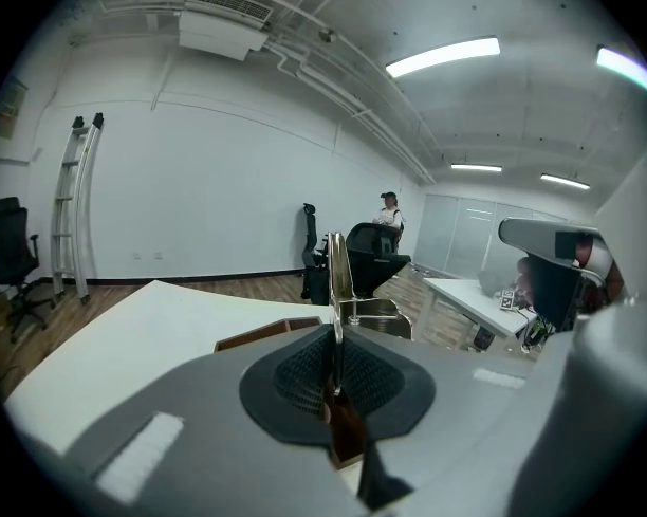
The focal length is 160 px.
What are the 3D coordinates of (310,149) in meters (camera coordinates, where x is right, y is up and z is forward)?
(-0.974, 7.258, 9.396)

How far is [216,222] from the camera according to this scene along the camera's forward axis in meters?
7.767

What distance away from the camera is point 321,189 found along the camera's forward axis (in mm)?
10885

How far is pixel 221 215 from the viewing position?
25.640 ft

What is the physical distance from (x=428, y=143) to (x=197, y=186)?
2097.8cm

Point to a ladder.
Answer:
(73,206)

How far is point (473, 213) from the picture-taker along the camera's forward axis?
46.705 ft

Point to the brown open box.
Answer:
(266, 335)

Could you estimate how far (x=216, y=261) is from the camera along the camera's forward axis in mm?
8332

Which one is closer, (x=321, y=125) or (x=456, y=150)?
(x=321, y=125)

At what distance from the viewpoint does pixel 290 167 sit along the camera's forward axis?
29.842 feet

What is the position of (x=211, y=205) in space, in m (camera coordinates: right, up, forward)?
(-5.939, 2.750, 7.372)

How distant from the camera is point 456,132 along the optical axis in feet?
33.765

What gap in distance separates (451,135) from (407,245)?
48.734 ft

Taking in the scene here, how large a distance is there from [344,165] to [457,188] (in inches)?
631.83

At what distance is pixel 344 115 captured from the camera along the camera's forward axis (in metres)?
9.744

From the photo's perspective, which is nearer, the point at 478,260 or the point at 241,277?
the point at 241,277

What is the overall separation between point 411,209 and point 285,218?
1722.4 cm

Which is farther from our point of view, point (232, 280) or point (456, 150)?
point (456, 150)
